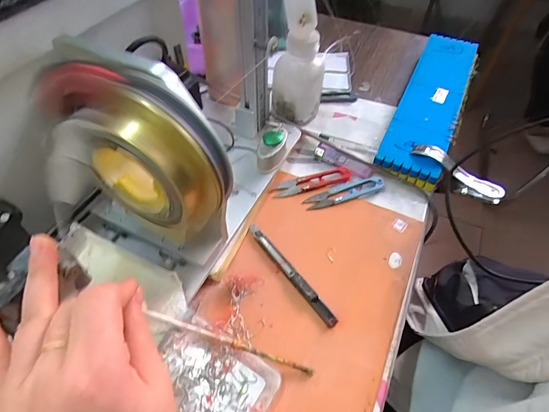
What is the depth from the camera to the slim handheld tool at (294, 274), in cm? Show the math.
Edge pixels: (251, 226), (335, 325)
Real size across the view ≈ 13.3 cm
Size in the image = √((335 − 251)² + (325 − 226)²) = 130 px
Focal length ≈ 360 px
Distance = focal length × real size ÷ size in the image = 360 × 13.3 ÷ 130 = 36.8 cm
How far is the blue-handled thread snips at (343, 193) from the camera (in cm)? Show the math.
Edge pixels: (303, 203), (383, 180)
Real size across the view ≈ 10.0 cm
Size in the image = √((383 − 303)² + (203 − 180)²) = 83 px
Distance = focal length × real size ÷ size in the image = 360 × 10.0 ÷ 83 = 43.4 cm
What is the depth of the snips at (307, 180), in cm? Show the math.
Edge pixels: (273, 190), (349, 170)
Real size across the view ≈ 9.7 cm
Size in the image = √((349 − 273)² + (190 − 170)²) = 79 px
Distance = focal length × real size ÷ size in the image = 360 × 9.7 ÷ 79 = 44.2 cm
